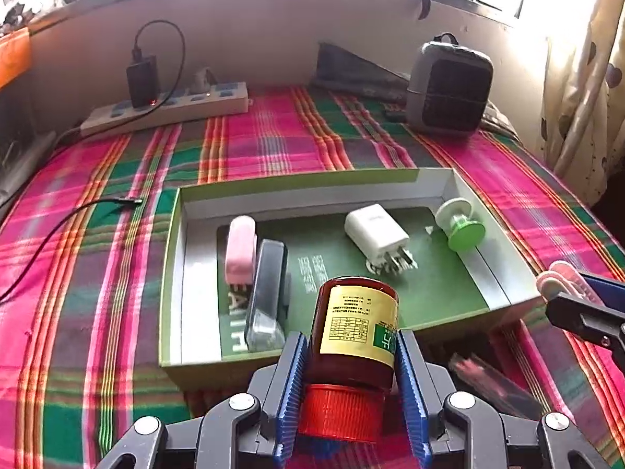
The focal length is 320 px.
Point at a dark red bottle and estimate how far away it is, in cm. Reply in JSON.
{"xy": [349, 372], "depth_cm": 9.7}
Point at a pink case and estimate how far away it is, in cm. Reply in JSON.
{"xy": [239, 266], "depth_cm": 19.2}
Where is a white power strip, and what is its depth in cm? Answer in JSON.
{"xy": [224, 98], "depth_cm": 37.9}
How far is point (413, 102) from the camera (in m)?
0.39
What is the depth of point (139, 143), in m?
0.33
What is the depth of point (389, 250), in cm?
23.0
